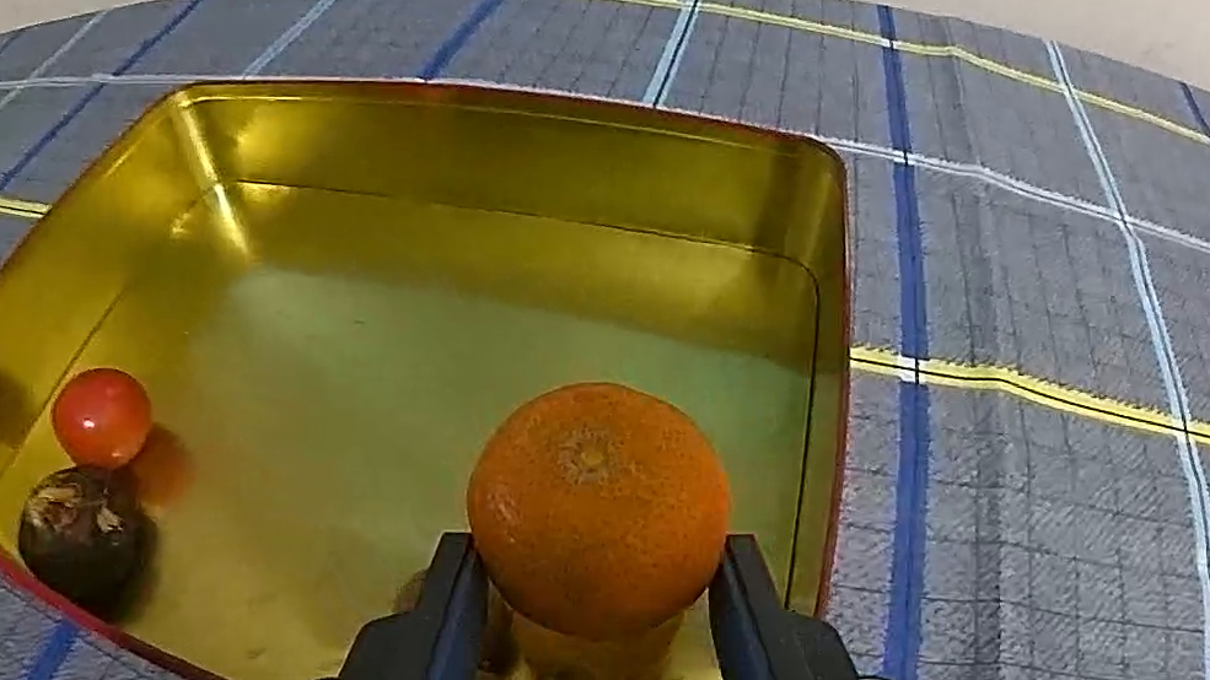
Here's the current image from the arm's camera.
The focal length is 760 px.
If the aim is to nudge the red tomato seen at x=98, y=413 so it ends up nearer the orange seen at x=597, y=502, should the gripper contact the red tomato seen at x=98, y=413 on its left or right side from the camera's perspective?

Left

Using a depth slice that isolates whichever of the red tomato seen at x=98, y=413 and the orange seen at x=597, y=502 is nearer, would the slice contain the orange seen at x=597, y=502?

Yes

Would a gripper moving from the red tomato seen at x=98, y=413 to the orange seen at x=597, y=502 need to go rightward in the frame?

Yes

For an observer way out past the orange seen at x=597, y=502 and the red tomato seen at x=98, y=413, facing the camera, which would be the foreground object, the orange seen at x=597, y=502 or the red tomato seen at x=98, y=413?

The red tomato

